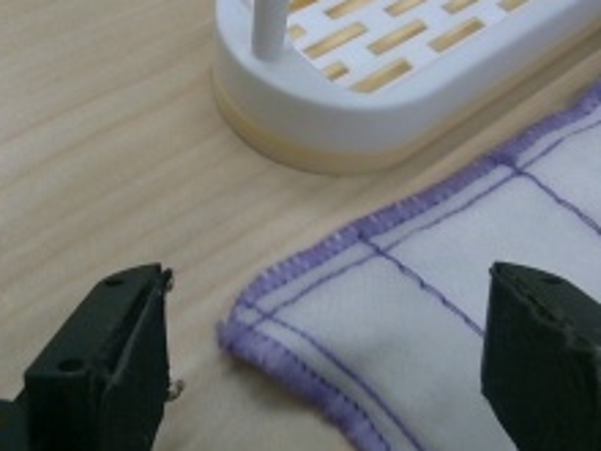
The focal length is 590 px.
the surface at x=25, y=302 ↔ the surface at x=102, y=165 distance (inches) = 1.6
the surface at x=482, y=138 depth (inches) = 6.7
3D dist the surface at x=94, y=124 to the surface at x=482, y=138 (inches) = 4.2
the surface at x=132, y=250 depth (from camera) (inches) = 5.4
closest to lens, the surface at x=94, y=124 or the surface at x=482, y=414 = surface at x=482, y=414
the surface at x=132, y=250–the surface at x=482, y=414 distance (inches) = 3.4
